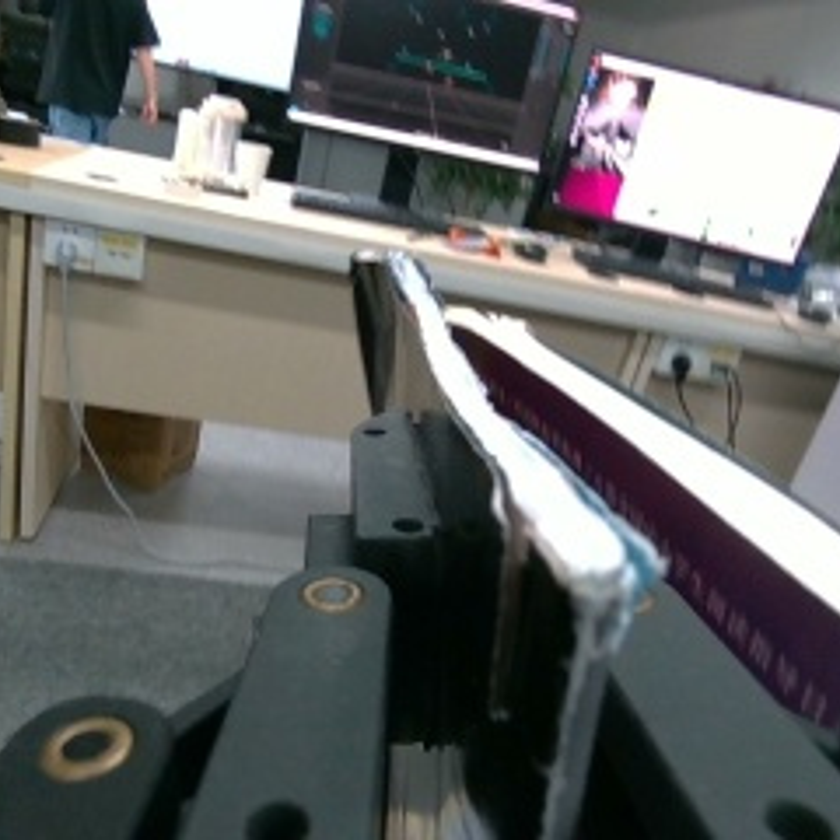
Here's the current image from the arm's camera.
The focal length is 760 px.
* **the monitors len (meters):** 0.6
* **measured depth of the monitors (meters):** 1.7
